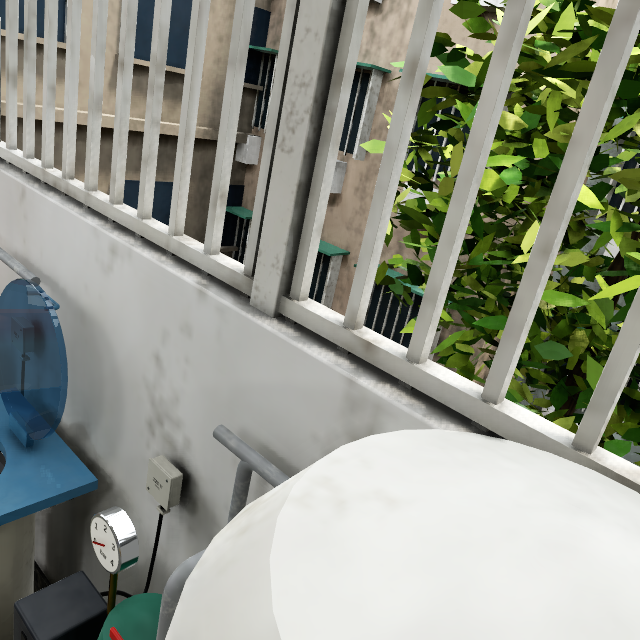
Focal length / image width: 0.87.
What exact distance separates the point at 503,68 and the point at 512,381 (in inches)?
133.20

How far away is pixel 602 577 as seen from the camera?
305 millimetres

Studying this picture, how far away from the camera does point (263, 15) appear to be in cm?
961.6

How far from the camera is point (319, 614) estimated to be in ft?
0.91

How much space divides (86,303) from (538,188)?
12.901ft

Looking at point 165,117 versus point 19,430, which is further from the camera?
point 165,117

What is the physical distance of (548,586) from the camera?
0.29 m

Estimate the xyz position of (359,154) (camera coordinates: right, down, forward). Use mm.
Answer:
(610, -2555, 8673)

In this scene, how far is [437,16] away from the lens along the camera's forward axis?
679mm

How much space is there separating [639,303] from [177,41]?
9.53m

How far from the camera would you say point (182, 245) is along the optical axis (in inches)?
41.55

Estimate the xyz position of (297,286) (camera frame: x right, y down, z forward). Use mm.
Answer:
(-35, -52, 880)

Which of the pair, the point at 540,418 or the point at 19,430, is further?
the point at 19,430

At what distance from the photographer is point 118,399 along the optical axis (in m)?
1.23

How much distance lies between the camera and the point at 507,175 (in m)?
3.04

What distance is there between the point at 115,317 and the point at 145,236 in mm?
188

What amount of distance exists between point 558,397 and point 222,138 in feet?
11.49

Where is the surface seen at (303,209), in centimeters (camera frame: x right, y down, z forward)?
(-2.5, -16.8, 85.5)

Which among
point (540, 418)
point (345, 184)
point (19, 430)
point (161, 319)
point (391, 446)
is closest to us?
point (391, 446)

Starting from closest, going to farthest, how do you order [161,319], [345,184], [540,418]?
[540,418] < [161,319] < [345,184]

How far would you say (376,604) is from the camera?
0.28 meters

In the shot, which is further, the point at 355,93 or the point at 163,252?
the point at 355,93

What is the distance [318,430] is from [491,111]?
19.01 inches
